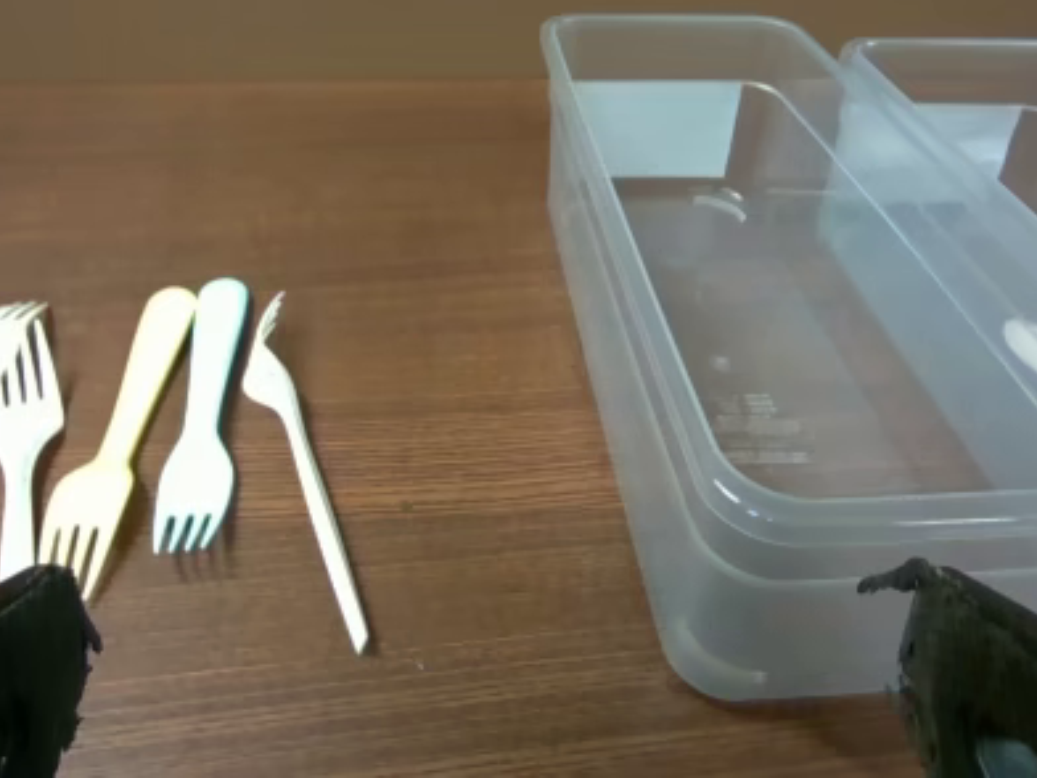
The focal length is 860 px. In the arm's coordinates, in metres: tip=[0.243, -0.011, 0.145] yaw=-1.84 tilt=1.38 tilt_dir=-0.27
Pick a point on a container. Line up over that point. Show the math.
Container: at (842, 432)
Where the gripper would land: below the picture
Gap right in the picture: about 0.142 m
Gap up in the picture: about 0.185 m
Picture right, in the arm's axes = (cos(yaw), sin(yaw)) = (cos(-1.84), sin(-1.84)) = (-0.266, -0.964)
Picture up, in the arm's axes = (-sin(yaw), cos(yaw)) = (0.964, -0.266)
Move = gap right * picture right + gap up * picture up = 0.142 * (-0.266, -0.964) + 0.185 * (0.964, -0.266) = (0.141, -0.186) m
New position = tip + move = (0.243, -0.011) + (0.141, -0.186) = (0.384, -0.197) m
Distance to move = sqrt(0.141^2 + (-0.186)^2) = 0.233 m
Lined up before moving (within 0.02 m)? 0.233 >= 0.02, so no
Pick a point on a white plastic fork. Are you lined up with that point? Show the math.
White plastic fork: at (25, 406)
Where the gripper would land: below the picture
Gap right in the picture: about -0.177 m
Gap up in the picture: about 0.183 m
Picture right, in the arm's axes = (cos(yaw), sin(yaw)) = (cos(-1.84), sin(-1.84)) = (-0.266, -0.964)
Picture up, in the arm's axes = (-sin(yaw), cos(yaw)) = (0.964, -0.266)
Move = gap right * picture right + gap up * picture up = -0.177 * (-0.266, -0.964) + 0.183 * (0.964, -0.266) = (0.223, 0.122) m
New position = tip + move = (0.243, -0.011) + (0.223, 0.122) = (0.466, 0.111) m
Distance to move = sqrt(0.223^2 + 0.122^2) = 0.254 m
Lined up (within 0.02 m)? 0.254 >= 0.02, so no
